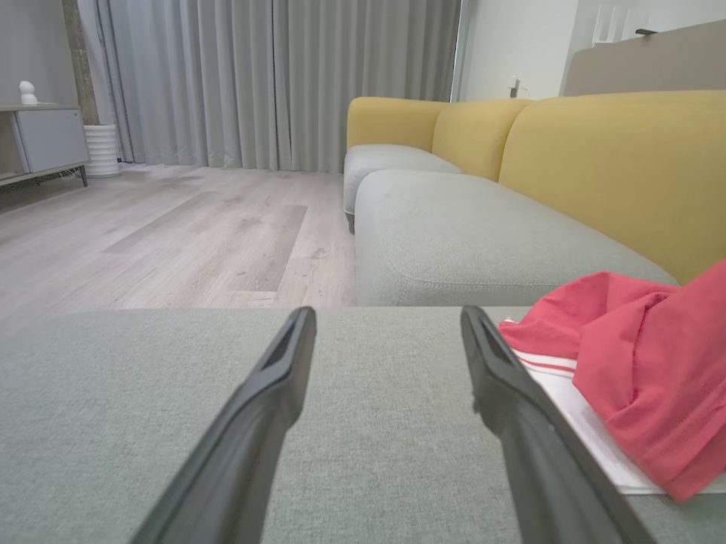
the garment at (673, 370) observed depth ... 0.20 m
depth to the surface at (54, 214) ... 1.87 m
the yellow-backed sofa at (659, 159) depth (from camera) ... 0.74 m
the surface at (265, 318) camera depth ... 0.38 m
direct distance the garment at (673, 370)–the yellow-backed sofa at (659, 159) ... 0.76 m
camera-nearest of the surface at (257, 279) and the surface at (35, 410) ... the surface at (35, 410)
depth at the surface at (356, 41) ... 3.14 m
